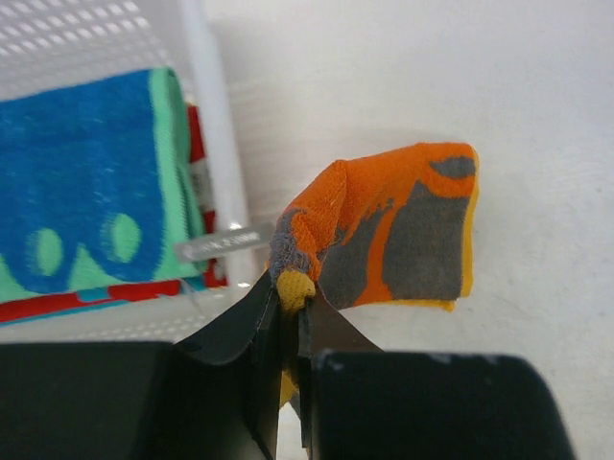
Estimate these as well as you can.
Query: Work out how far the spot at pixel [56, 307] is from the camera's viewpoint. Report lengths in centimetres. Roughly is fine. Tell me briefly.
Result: Seen from the camera, the spot at pixel [56, 307] lies at a depth of 26 centimetres.
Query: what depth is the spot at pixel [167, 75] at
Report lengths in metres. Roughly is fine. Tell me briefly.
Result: From the lens, the spot at pixel [167, 75] is about 0.23 metres away.
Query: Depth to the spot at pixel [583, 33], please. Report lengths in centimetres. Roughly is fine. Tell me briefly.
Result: The distance between the lens and the spot at pixel [583, 33] is 29 centimetres.
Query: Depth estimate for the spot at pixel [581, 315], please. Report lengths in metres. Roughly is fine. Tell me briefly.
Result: From the viewpoint of this photo, the spot at pixel [581, 315] is 0.30 metres away.
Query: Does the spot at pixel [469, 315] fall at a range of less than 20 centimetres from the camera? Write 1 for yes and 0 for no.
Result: 0
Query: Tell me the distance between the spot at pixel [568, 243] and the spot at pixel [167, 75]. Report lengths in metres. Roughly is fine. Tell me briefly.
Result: distance from the spot at pixel [568, 243] to the spot at pixel [167, 75] is roughly 0.32 metres
